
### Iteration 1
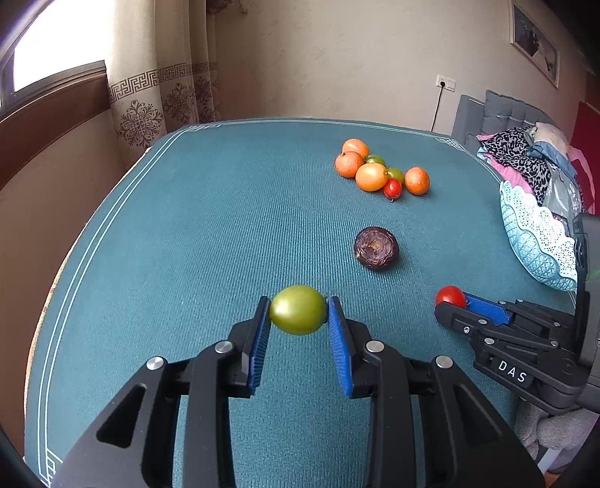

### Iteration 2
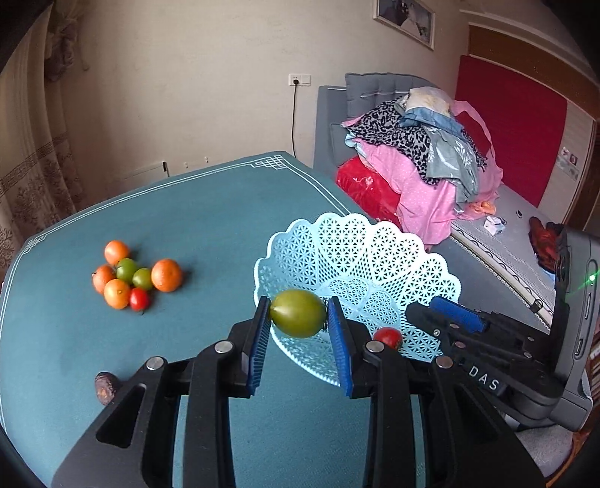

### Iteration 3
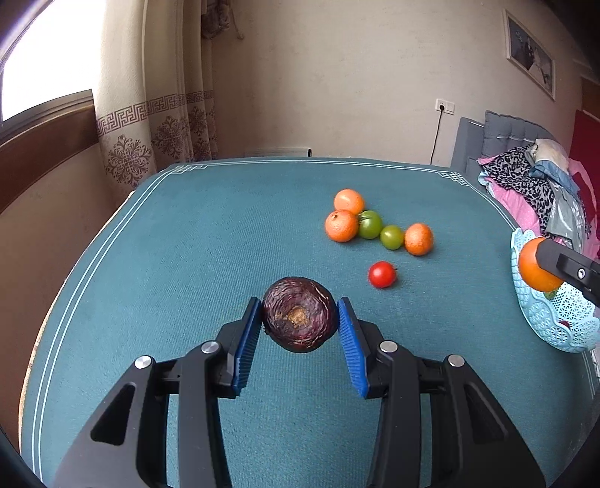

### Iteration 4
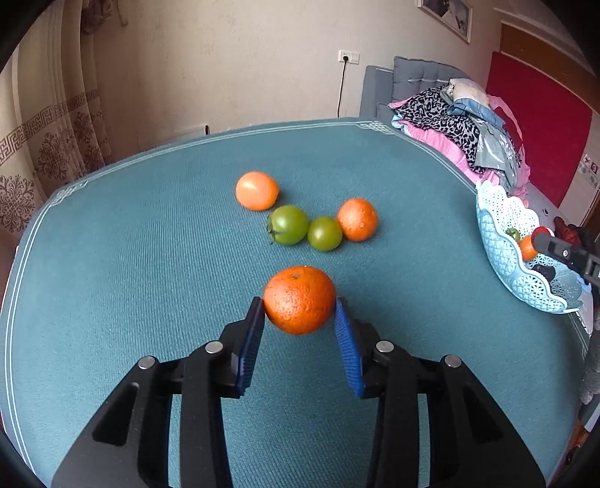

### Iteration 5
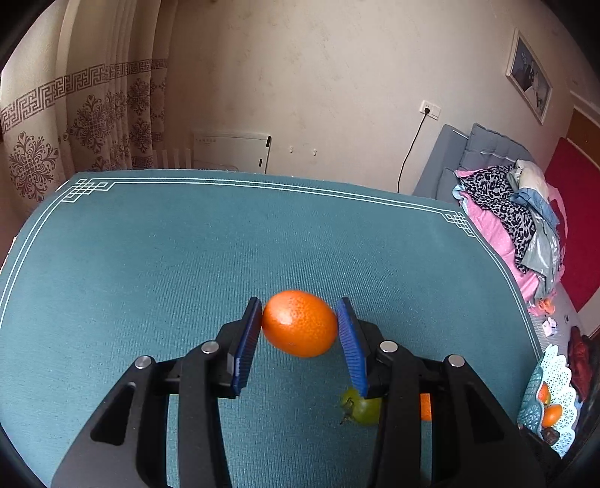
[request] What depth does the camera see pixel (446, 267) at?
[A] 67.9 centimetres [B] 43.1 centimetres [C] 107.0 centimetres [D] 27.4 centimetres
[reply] D
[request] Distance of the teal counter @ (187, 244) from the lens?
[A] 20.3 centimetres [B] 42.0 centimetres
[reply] A
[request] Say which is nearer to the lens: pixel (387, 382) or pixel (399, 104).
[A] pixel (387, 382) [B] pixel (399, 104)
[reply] A
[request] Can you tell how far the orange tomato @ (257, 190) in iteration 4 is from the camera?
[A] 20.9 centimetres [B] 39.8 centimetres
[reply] A
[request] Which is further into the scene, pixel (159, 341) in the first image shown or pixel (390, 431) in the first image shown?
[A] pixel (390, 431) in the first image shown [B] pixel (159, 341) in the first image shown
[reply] B
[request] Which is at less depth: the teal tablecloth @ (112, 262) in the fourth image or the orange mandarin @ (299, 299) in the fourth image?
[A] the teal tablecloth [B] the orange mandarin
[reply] B
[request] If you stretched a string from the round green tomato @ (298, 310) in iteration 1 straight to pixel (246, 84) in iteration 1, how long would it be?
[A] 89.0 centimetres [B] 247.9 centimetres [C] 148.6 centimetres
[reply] C
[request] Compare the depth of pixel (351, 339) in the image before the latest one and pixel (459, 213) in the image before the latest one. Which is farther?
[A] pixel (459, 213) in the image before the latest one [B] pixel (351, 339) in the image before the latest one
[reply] A
